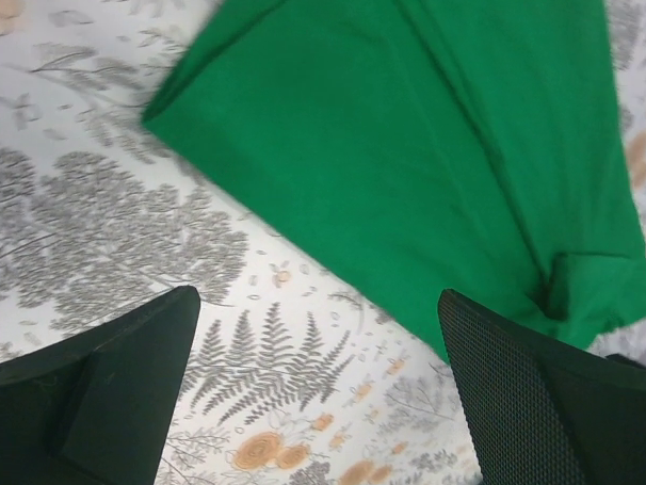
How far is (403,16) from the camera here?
0.21 metres

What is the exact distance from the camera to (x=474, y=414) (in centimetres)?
11.3

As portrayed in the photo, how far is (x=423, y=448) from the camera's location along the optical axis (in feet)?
1.53

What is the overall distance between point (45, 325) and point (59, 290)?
0.02 meters

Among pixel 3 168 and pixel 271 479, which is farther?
pixel 271 479

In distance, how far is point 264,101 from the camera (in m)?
0.19

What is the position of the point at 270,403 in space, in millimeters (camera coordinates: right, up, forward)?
(-38, -116, 301)

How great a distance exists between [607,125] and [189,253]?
33.3 centimetres

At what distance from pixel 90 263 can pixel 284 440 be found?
8.54 inches

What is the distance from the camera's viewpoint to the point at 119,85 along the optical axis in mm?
165

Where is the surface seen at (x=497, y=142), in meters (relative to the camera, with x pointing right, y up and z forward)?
(0.114, 0.066, 0.274)

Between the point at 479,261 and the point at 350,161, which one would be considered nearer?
the point at 350,161

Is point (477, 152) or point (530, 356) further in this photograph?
point (477, 152)

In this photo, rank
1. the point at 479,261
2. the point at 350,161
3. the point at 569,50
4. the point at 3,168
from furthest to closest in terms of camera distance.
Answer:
the point at 479,261, the point at 569,50, the point at 350,161, the point at 3,168

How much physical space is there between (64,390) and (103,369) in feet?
0.04

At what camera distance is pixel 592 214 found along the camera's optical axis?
0.39 metres

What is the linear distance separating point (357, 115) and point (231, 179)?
7.4 centimetres

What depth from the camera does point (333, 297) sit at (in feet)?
0.92

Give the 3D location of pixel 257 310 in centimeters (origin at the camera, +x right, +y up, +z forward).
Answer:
(-4.0, -4.2, 25.5)

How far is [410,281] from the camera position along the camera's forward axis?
0.31 metres

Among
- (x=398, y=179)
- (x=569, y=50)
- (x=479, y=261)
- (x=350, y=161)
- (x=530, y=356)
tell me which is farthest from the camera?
(x=479, y=261)

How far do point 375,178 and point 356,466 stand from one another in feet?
1.01

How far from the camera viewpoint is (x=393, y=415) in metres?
0.40
